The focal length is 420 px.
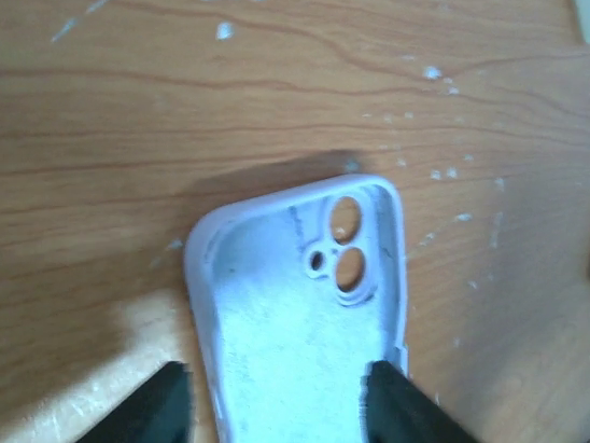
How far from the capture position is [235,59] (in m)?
0.110

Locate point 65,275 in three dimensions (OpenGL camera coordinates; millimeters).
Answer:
(-51, -12, -90)

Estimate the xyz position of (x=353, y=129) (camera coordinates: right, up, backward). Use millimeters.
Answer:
(19, 30, -142)

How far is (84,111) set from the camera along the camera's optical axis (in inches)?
3.46

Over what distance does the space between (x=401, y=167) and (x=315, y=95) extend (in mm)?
50

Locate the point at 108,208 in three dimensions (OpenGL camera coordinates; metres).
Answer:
(-0.043, 0.003, -0.094)

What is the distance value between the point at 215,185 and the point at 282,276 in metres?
0.034

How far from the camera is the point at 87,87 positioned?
0.088 metres

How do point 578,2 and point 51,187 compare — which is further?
point 578,2

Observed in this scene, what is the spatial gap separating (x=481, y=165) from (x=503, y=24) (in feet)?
0.208

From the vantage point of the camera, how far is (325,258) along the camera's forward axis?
137mm

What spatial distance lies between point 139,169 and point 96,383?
0.171 ft

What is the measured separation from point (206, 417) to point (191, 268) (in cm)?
4.7

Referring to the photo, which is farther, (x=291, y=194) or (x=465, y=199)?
(x=465, y=199)

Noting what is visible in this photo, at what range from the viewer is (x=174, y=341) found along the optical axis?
10.9 cm

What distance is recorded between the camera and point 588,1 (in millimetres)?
234

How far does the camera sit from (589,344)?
14.33 inches

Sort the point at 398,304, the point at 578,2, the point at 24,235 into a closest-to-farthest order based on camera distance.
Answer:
the point at 24,235 → the point at 398,304 → the point at 578,2

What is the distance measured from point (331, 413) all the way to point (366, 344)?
0.090 feet

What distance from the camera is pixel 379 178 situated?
0.445ft

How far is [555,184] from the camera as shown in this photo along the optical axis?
26.2 cm

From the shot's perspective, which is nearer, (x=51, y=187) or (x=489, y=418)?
(x=51, y=187)

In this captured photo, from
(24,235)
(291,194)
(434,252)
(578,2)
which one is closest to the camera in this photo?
(24,235)
